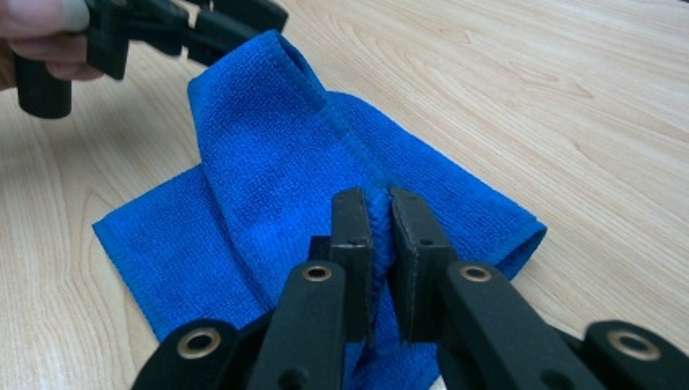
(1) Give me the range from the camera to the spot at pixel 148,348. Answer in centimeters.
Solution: In camera coordinates, the spot at pixel 148,348 has a depth of 13.7 cm.
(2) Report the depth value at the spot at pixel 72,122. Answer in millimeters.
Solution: The spot at pixel 72,122 appears at a camera distance of 242 mm.
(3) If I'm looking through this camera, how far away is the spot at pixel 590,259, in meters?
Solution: The camera is separated from the spot at pixel 590,259 by 0.156 m.
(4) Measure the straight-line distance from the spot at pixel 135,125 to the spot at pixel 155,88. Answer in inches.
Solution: The real-world distance between the spot at pixel 135,125 and the spot at pixel 155,88 is approximately 1.7 in.
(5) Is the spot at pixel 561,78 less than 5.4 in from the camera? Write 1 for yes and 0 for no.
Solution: 0
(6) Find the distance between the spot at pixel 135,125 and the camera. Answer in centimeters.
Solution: The z-distance from the camera to the spot at pixel 135,125 is 23.5 cm.
